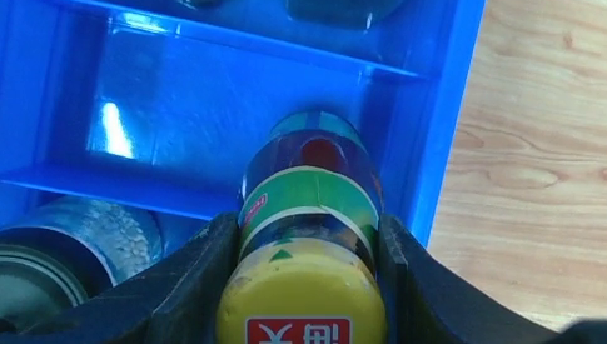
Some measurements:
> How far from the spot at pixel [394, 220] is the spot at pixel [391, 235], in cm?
1.5
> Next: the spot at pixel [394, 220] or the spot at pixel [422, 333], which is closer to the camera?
spot at pixel [422, 333]
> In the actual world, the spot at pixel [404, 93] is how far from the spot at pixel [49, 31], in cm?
17.5
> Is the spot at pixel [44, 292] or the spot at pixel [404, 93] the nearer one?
spot at pixel [44, 292]
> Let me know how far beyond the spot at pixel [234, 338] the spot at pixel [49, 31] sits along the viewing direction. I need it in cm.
16.1
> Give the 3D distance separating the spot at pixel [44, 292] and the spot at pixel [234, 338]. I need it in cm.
11.7
